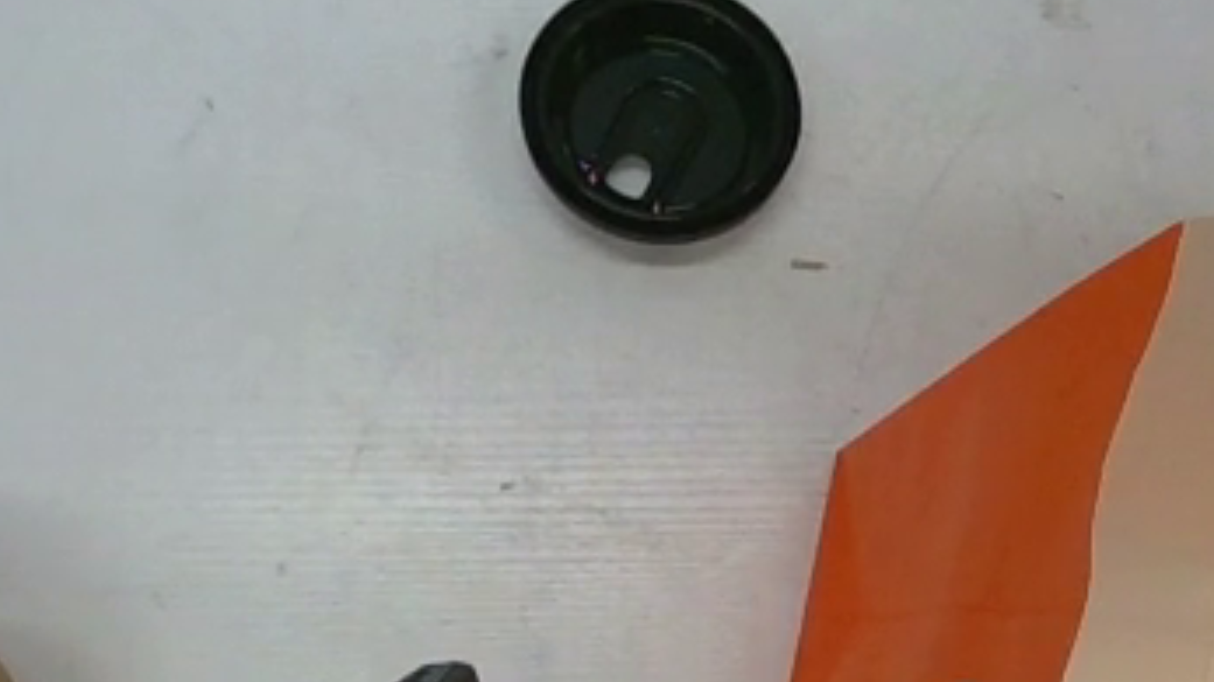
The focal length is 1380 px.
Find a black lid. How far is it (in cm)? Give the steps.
Location: (662, 75)
Edge pixels: (533, 46), (781, 170)
Span in pixels = √((781 − 533)² + (170 − 46)²) = 277 px
Physical span ≈ 8.7 cm
Distance from the camera = focal length × physical span / span in pixels = 1380 × 8.7 / 277 = 43.3 cm
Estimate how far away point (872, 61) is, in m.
0.469
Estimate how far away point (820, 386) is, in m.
0.456
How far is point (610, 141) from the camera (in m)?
0.451
